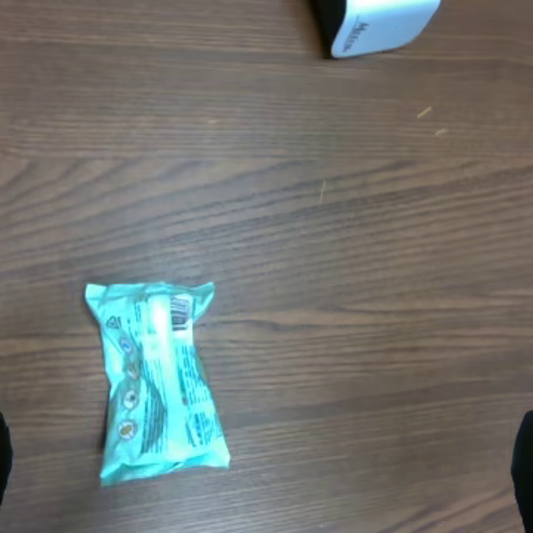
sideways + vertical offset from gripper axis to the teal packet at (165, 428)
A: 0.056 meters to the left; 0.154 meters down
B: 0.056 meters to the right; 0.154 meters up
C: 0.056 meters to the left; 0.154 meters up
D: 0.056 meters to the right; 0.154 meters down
A

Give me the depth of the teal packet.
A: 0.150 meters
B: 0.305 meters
B

